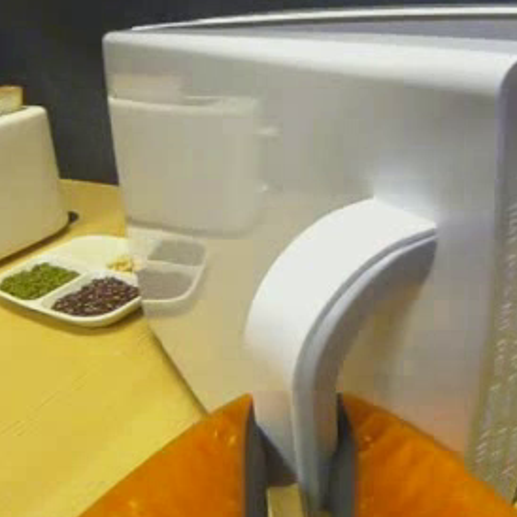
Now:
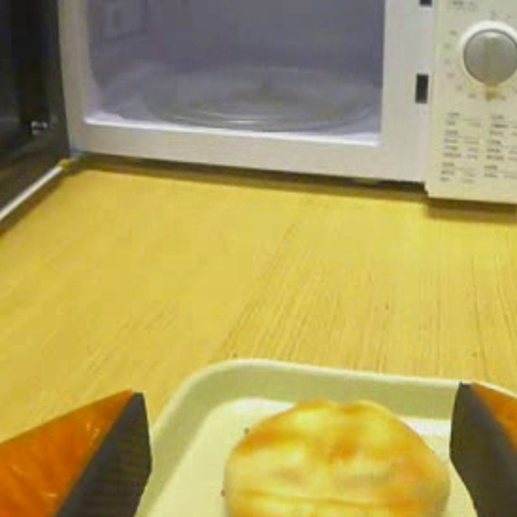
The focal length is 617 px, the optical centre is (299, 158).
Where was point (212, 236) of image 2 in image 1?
hidden
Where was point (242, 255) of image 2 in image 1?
hidden
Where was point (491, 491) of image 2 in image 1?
on the gripper
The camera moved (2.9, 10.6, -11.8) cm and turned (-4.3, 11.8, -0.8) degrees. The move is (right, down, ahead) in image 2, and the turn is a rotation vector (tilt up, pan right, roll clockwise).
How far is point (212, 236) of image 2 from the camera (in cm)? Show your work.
Match in image 1: hidden, so can't triangulate
Estimated depth ~ 42.4 cm
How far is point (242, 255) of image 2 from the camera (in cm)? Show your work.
Match in image 1: hidden, so can't triangulate
Estimated depth ~ 39.7 cm
